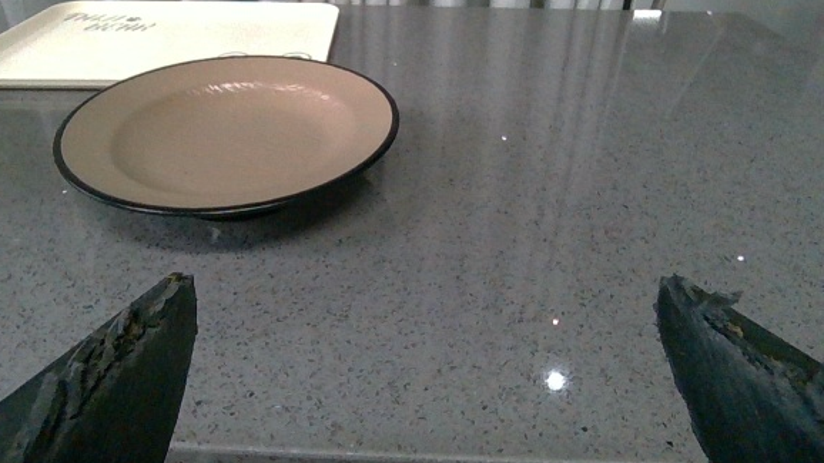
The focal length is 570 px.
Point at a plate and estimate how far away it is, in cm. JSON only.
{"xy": [230, 136], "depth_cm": 41.8}
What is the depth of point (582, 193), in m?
0.39
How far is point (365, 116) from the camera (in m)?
0.41
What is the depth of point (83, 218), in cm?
36.5
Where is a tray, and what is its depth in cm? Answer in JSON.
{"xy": [80, 43], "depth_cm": 64.5}
